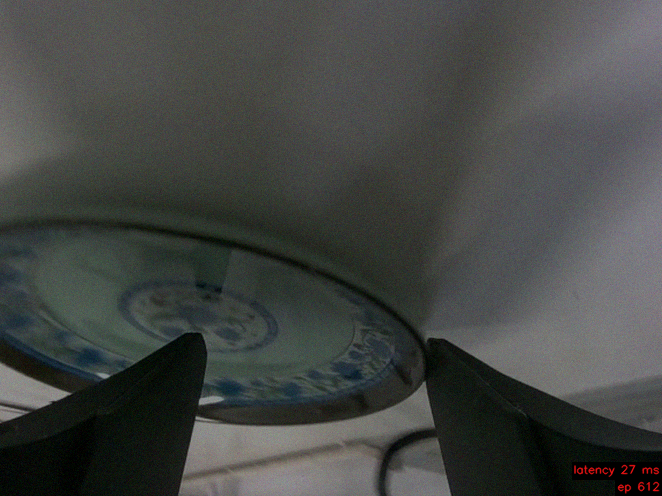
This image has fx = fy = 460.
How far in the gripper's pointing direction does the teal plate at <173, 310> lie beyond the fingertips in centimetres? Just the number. 0.7
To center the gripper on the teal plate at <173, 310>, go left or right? left
